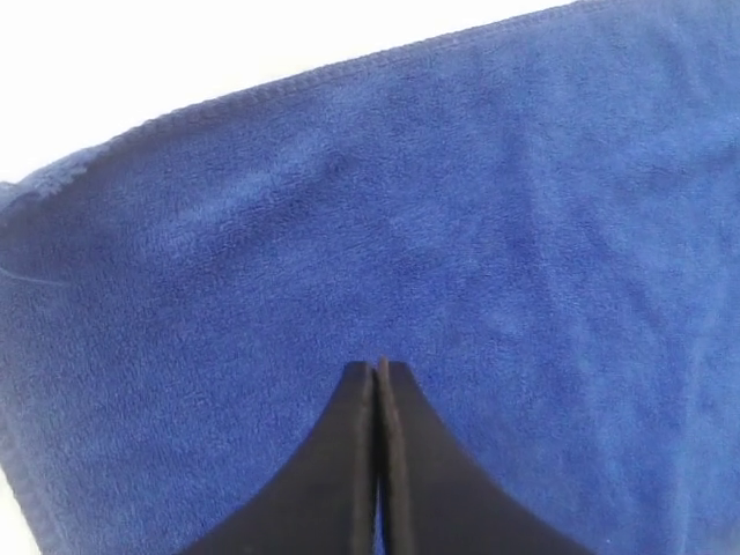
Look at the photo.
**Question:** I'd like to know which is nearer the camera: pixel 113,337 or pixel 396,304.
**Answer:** pixel 113,337

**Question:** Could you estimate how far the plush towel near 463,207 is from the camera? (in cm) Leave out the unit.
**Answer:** 22.4

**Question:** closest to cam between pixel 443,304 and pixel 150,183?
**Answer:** pixel 150,183

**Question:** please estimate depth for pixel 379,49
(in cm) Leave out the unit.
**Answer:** 21.9

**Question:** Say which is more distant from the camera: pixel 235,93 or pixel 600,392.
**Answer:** pixel 600,392

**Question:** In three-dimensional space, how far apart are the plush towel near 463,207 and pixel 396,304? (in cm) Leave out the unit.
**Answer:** 4.8

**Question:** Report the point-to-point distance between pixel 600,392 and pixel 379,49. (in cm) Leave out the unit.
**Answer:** 16.6

